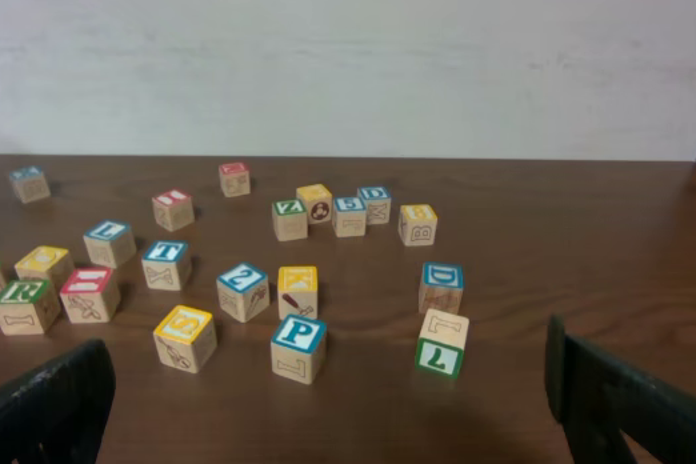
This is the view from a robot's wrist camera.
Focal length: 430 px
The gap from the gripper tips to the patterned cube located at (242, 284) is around 10 inches.
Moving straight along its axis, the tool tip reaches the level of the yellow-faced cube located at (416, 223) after 12 inches.
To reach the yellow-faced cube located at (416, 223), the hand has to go right.
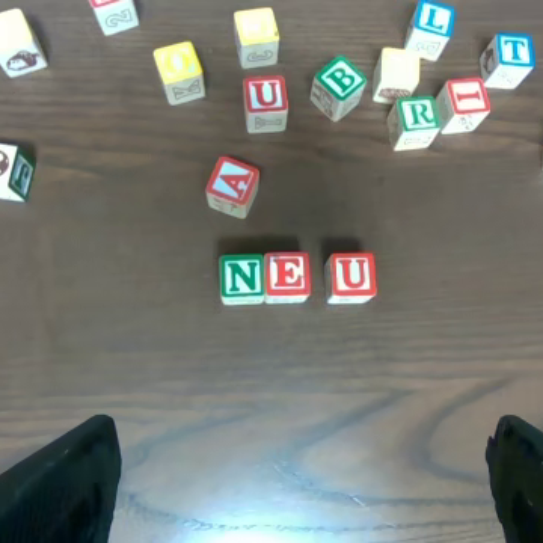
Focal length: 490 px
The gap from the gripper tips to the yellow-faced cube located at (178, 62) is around 13 inches.
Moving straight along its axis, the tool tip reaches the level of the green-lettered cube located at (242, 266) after 9 inches.
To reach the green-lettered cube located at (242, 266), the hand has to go left.
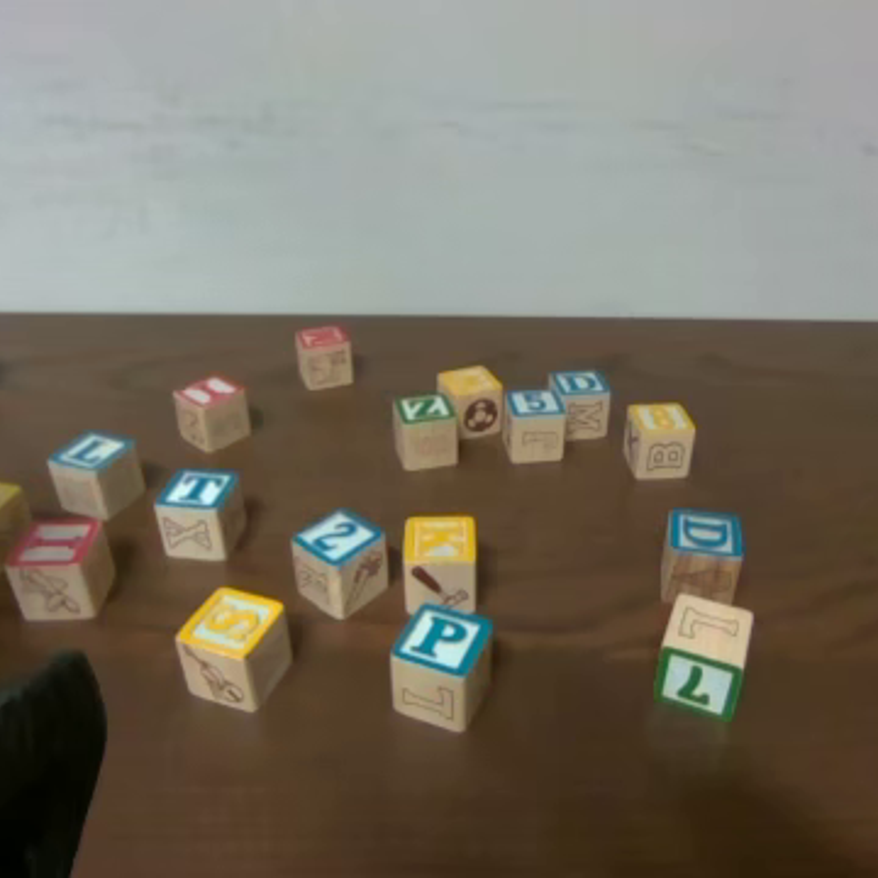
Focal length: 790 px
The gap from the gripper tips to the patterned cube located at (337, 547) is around 10 inches.
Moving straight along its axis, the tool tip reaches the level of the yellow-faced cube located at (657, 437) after 12 inches.
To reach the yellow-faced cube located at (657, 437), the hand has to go right.
